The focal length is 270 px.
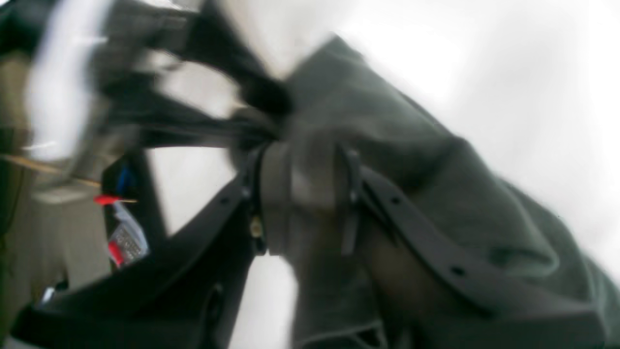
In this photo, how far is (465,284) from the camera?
5.2cm

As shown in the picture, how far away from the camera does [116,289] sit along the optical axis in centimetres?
5.1

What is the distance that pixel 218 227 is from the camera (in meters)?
0.07

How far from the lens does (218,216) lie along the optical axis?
7.3 centimetres

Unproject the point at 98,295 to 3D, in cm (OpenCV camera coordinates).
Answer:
(-3.9, 2.2, 4.9)

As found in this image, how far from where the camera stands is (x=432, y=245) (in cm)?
6.3

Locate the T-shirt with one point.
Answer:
(436,194)

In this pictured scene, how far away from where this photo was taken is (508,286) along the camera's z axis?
0.170 ft

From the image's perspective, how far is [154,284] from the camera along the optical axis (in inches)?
2.04

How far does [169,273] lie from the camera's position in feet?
0.18
